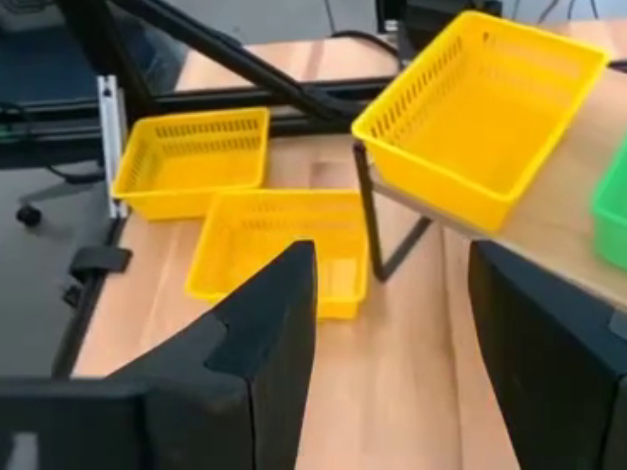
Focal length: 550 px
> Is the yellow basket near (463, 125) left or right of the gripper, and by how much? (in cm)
My estimate is 7.8 centimetres to the right.
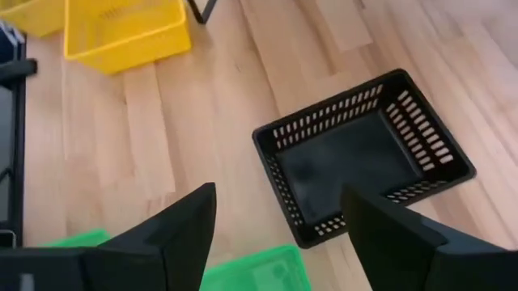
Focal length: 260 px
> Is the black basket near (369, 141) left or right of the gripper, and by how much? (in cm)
My estimate is 11.1 centimetres to the right.
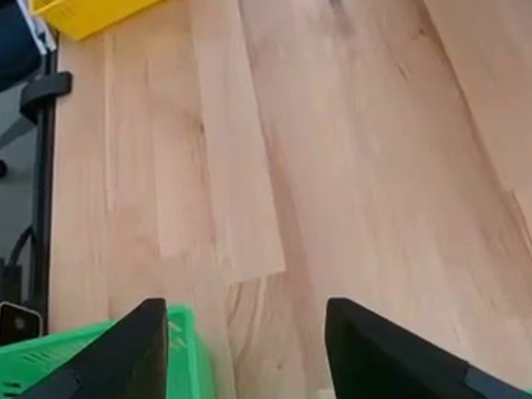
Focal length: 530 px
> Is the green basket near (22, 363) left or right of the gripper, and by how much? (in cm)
My estimate is 13.2 centimetres to the left.
